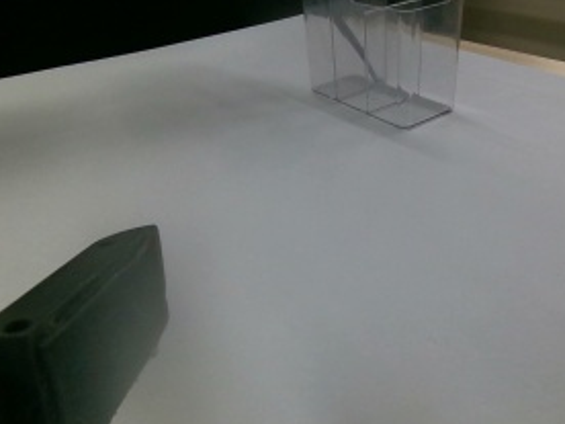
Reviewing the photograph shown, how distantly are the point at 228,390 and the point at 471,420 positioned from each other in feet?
0.289

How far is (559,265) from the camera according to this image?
0.628ft

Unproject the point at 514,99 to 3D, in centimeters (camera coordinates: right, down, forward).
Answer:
(19.3, -9.4, 34.9)

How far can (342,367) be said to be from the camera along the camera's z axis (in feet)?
0.555

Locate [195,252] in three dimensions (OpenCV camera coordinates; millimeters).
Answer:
(-45, 22, 243)

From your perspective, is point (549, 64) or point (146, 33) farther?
point (146, 33)

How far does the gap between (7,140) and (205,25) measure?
17.63 inches

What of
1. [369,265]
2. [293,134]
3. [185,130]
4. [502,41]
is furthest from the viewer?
[502,41]

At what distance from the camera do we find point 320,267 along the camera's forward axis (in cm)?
21.8

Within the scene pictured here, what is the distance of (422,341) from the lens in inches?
6.77

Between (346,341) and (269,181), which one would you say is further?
(269,181)

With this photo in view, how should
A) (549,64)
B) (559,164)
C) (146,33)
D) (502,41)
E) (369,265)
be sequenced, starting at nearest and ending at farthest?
(369,265)
(559,164)
(549,64)
(146,33)
(502,41)

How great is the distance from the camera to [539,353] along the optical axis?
0.157 metres

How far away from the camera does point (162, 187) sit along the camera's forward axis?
12.03 inches

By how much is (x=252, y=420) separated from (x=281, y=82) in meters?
0.353

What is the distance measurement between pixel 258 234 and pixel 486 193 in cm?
13.2

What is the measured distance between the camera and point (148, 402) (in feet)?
0.567

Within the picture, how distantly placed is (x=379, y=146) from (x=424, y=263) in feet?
0.416

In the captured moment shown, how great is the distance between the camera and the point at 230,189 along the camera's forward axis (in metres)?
0.292

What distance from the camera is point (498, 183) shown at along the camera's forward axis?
0.253 m

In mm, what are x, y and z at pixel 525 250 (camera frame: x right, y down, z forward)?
(118, 19, 204)

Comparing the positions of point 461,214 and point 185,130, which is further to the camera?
point 185,130

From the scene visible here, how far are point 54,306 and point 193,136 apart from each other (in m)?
0.313
